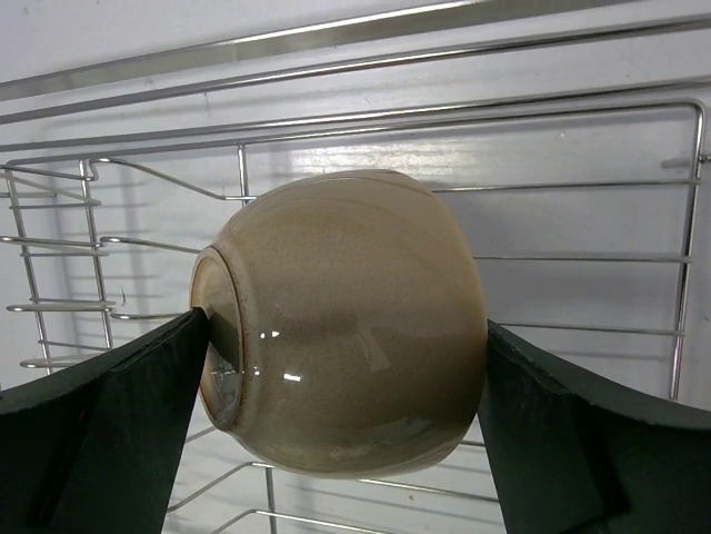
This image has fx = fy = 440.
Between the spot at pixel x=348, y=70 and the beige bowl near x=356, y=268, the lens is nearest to the beige bowl near x=356, y=268.
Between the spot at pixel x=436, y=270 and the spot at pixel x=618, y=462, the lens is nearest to the spot at pixel x=618, y=462.
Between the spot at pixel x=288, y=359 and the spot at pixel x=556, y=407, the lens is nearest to the spot at pixel x=556, y=407.
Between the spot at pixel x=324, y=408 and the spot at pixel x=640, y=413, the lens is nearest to the spot at pixel x=640, y=413.
